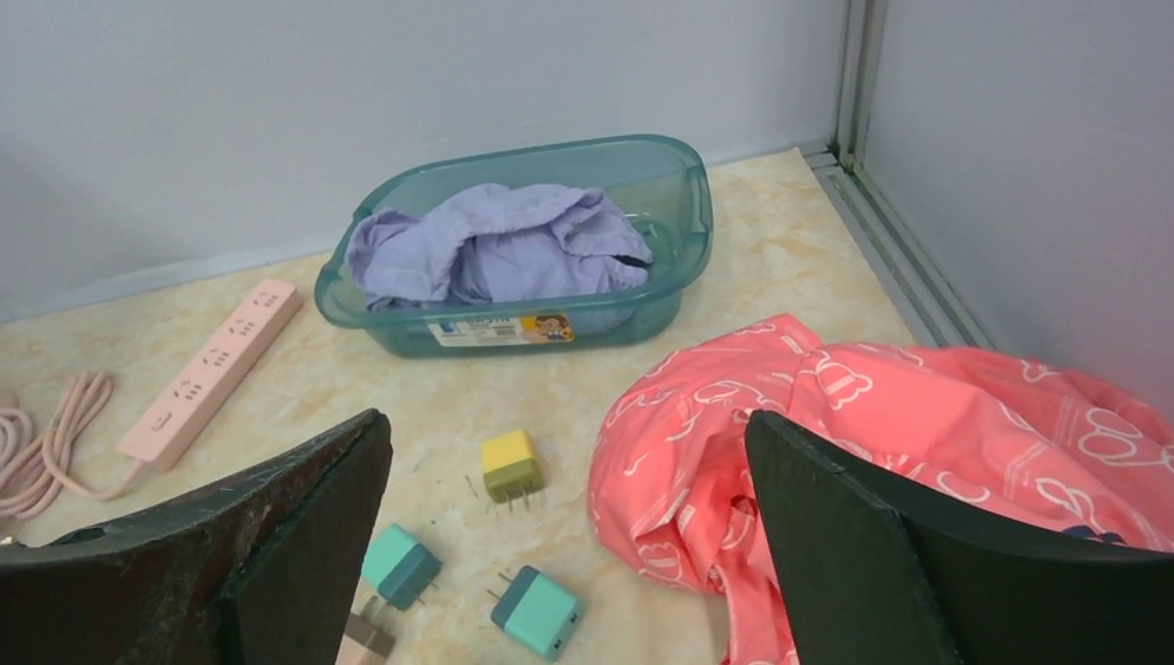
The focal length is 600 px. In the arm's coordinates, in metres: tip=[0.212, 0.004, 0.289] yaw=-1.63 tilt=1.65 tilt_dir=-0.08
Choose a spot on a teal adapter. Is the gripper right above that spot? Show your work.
Teal adapter: at (536, 615)
Where the gripper would land: below the image
Offset right in the image ≈ -0.080 m
Offset up in the image ≈ 0.049 m
Image right, in the arm's axes = (cos(yaw), sin(yaw)) = (cos(-1.63), sin(-1.63)) = (-0.059, -0.998)
Image up, in the arm's axes = (-sin(yaw), cos(yaw)) = (0.998, -0.059)
Move = offset right × image right + offset up × image up = -0.080 × (-0.059, -0.998) + 0.049 × (0.998, -0.059) = (0.054, 0.077) m
Goal = tip + move = (0.212, 0.004) + (0.054, 0.077) = (0.266, 0.081) m
Length of the move = √(0.054² + 0.077²) = 0.094 m
Lined up (within 0.02 m)? 0.094 ≥ 0.02, so no
